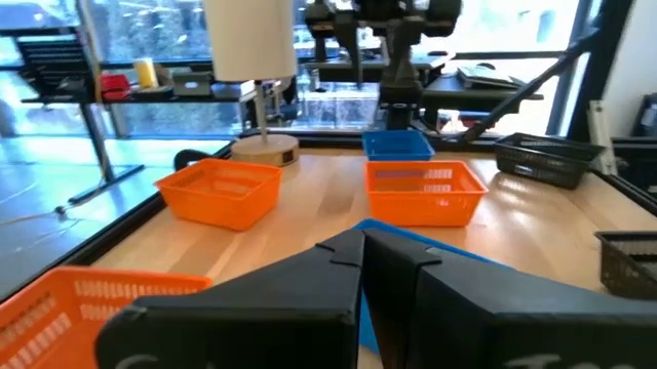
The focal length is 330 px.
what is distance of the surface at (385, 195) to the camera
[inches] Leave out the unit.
16.8
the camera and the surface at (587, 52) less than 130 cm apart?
Yep.
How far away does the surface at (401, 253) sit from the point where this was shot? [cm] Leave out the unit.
7.3
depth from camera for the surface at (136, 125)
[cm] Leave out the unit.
403.9
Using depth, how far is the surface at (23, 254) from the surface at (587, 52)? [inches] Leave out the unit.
106.4
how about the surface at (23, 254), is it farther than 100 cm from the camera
Yep.
